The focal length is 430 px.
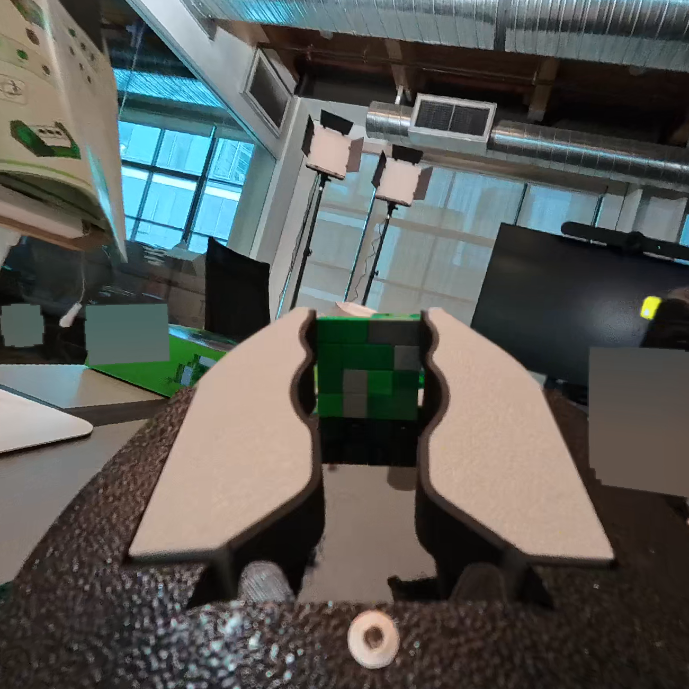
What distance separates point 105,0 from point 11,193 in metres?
4.843

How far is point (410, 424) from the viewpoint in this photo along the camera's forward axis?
0.436 feet

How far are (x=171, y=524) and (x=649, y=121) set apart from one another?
4874 millimetres

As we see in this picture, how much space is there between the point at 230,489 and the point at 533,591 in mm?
49

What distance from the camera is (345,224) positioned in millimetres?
4814

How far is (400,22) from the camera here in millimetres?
2587

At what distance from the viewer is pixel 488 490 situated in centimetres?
7.0

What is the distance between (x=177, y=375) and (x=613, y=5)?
2846 mm

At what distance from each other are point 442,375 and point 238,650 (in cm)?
6.5

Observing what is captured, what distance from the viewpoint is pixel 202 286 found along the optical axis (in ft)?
13.977

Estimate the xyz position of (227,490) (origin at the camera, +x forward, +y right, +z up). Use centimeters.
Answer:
(7.2, -1.9, -2.4)

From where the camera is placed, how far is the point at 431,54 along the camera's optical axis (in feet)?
11.936

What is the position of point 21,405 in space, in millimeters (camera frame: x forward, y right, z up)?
(380, -272, -52)

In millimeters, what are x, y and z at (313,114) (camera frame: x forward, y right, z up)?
(4434, -308, 2385)

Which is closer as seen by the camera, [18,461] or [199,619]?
[199,619]

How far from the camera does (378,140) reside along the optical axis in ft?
14.638

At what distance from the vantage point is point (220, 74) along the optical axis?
3502 millimetres

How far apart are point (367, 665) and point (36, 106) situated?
36.6 cm

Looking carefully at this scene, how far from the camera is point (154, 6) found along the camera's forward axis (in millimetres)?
2787
